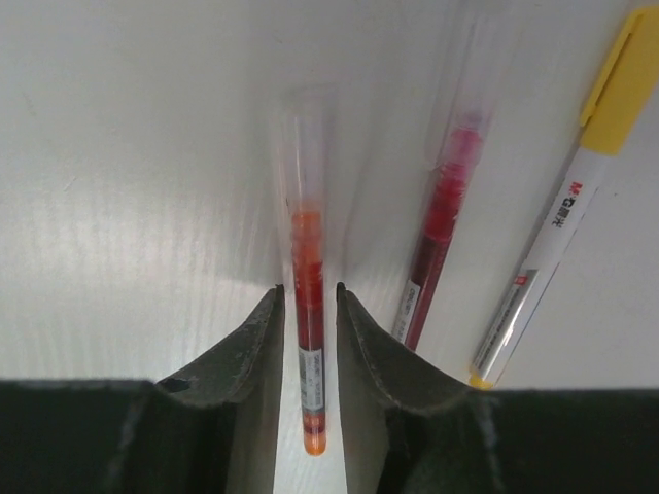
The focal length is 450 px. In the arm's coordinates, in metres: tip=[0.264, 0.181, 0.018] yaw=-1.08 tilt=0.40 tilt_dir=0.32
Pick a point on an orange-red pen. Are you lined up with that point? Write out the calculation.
Orange-red pen: pixel (307, 268)
Spot straight below the gripper: (310, 294)
Error right in the picture ~ -0.001 m
Error up in the picture ~ 0.009 m
Picture right, in the arm's axes = (cos(yaw), sin(yaw)) = (cos(-1.08), sin(-1.08)) = (0.471, -0.882)
Picture up, in the arm's axes = (-sin(yaw), cos(yaw)) = (0.882, 0.471)
Move = error right * picture right + error up * picture up = -0.001 * (0.471, -0.882) + 0.009 * (0.882, 0.471) = (0.007, 0.005) m
Target = tip + move = (0.264, 0.181) + (0.007, 0.005) = (0.271, 0.186) m
Distance to move = sqrt(0.007**2 + 0.005**2) = 0.009 m
Lined up (within 0.02 m)? 0.009 < 0.02, so yes
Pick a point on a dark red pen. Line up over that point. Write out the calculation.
Dark red pen: pixel (440, 225)
Spot straight below the gripper: (310, 294)
Error right in the picture ~ 0.042 m
Error up in the picture ~ 0.024 m
Picture right, in the arm's axes = (cos(yaw), sin(yaw)) = (cos(-1.08), sin(-1.08)) = (0.471, -0.882)
Picture up, in the arm's axes = (-sin(yaw), cos(yaw)) = (0.882, 0.471)
Move = error right * picture right + error up * picture up = 0.042 * (0.471, -0.882) + 0.024 * (0.882, 0.471) = (0.041, -0.026) m
Target = tip + move = (0.264, 0.181) + (0.041, -0.026) = (0.305, 0.155) m
Distance to move = sqrt(0.041**2 + (-0.026)**2) = 0.049 m
Lined up to begin with (within 0.02 m)? 0.049 >= 0.02, so no
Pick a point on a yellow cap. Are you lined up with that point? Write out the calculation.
Yellow cap: pixel (637, 62)
Spot straight below the gripper: (310, 294)
Error right in the picture ~ 0.094 m
Error up in the picture ~ 0.074 m
Picture right, in the arm's axes = (cos(yaw), sin(yaw)) = (cos(-1.08), sin(-1.08)) = (0.471, -0.882)
Picture up, in the arm's axes = (-sin(yaw), cos(yaw)) = (0.882, 0.471)
Move = error right * picture right + error up * picture up = 0.094 * (0.471, -0.882) + 0.074 * (0.882, 0.471) = (0.110, -0.048) m
Target = tip + move = (0.264, 0.181) + (0.110, -0.048) = (0.374, 0.133) m
Distance to move = sqrt(0.110**2 + (-0.048)**2) = 0.120 m
Lined up (within 0.02 m)? 0.120 >= 0.02, so no
